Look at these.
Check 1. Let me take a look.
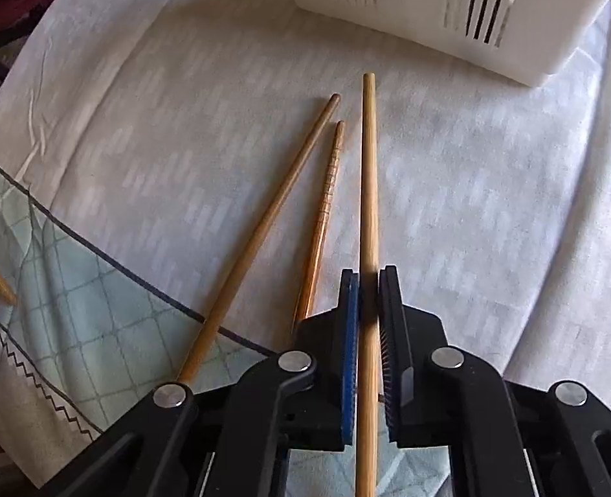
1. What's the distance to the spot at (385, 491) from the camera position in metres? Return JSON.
{"answer_m": 0.140}
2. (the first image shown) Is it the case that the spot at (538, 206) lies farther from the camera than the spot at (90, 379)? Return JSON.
{"answer": false}
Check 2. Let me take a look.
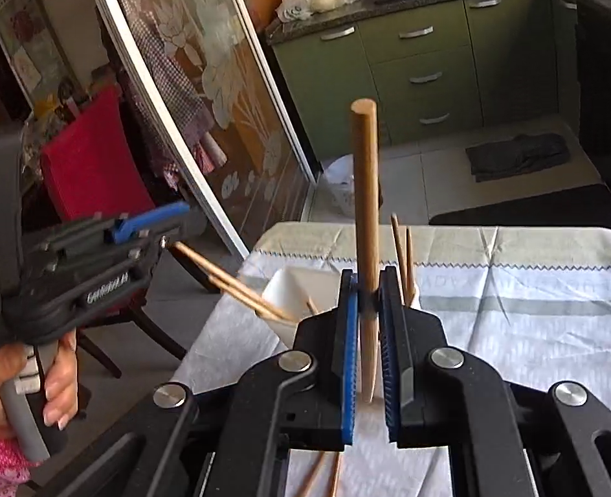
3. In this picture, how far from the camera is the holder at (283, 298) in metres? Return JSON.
{"answer_m": 0.396}
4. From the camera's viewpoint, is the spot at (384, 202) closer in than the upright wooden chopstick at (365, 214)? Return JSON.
{"answer": false}
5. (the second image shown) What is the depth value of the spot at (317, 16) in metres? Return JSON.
{"answer_m": 1.616}
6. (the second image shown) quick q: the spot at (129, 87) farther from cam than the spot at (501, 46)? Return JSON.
{"answer": false}
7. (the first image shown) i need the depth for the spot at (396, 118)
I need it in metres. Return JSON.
{"answer_m": 0.157}
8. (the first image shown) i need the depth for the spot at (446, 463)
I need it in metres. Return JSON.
{"answer_m": 0.136}
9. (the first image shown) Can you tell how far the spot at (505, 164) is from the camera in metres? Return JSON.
{"answer_m": 0.145}
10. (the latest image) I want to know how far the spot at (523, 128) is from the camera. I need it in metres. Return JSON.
{"answer_m": 1.705}
